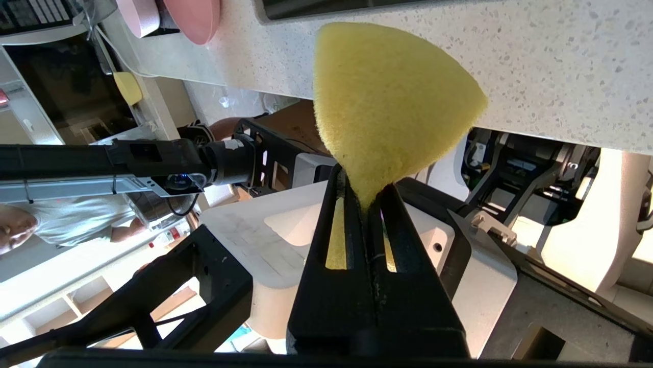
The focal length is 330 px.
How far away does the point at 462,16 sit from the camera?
10.01 inches

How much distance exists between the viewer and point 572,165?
903mm

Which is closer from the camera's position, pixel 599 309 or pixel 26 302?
pixel 599 309

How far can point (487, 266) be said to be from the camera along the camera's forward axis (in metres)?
0.353

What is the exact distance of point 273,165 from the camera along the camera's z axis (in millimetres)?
629

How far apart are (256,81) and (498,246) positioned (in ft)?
1.385

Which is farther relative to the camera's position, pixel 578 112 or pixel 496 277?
pixel 496 277

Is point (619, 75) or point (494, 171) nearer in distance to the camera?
point (619, 75)

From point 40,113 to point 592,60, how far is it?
58.44 inches

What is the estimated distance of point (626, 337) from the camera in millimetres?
283

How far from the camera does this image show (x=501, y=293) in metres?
0.345

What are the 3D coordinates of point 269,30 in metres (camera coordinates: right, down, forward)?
(-0.079, -0.207, 0.448)

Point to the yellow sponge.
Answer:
(388, 96)

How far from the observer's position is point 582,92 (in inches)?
8.62

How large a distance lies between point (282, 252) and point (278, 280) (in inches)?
1.49

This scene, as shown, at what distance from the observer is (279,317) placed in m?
0.268

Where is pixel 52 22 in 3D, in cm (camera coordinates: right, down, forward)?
(-86.4, -50.5, 103.0)

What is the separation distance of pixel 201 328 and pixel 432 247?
27.1 centimetres
